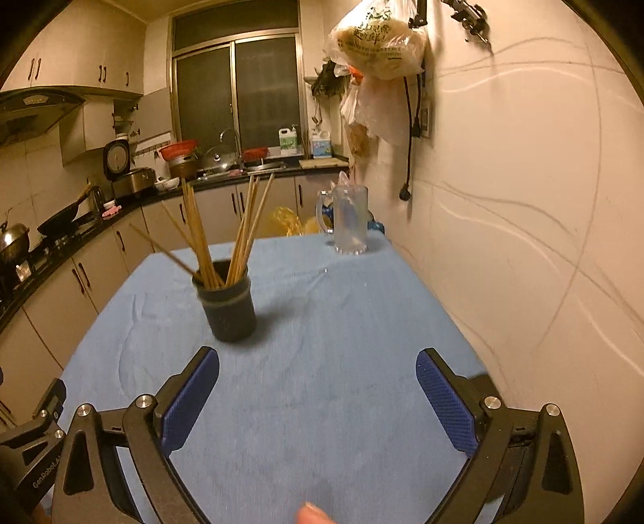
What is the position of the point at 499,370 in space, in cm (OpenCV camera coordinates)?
(37.0, 18.5, 37.7)

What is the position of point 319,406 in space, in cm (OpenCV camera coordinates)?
(0.3, 14.3, 25.4)

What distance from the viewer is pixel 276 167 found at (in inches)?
58.83

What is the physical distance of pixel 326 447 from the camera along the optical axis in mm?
210

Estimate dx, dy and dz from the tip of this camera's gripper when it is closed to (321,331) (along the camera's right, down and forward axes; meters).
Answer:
(0.005, 0.041, 0.230)

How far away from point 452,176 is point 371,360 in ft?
1.483

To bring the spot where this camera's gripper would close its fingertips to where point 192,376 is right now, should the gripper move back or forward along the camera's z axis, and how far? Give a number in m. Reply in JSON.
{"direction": "back", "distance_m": 0.048}

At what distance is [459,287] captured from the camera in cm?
52.4

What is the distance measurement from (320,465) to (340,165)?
146.6cm

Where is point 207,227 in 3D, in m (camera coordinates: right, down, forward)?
(-0.721, -0.334, 1.490)

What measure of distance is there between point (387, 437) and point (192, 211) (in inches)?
14.52

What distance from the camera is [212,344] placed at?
0.339 meters

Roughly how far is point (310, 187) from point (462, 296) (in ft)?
3.832

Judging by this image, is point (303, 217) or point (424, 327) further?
point (303, 217)

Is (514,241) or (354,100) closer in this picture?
(514,241)

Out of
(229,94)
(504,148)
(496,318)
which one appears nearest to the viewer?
(504,148)

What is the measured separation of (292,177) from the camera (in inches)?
55.24

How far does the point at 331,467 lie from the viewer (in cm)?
18.9

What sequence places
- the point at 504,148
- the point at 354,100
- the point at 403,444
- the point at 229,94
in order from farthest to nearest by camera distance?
the point at 229,94 → the point at 354,100 → the point at 504,148 → the point at 403,444

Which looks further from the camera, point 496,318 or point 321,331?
point 496,318

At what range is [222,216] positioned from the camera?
1465mm

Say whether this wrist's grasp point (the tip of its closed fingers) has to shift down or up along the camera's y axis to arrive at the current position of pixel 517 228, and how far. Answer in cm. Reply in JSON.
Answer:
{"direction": "up", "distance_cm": 12.3}

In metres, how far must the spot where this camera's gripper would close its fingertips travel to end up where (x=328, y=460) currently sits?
0.158

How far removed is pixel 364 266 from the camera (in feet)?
1.684

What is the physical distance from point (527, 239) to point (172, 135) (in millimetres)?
2258

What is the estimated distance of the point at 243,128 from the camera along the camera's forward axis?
1.700m

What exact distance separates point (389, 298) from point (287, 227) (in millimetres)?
525
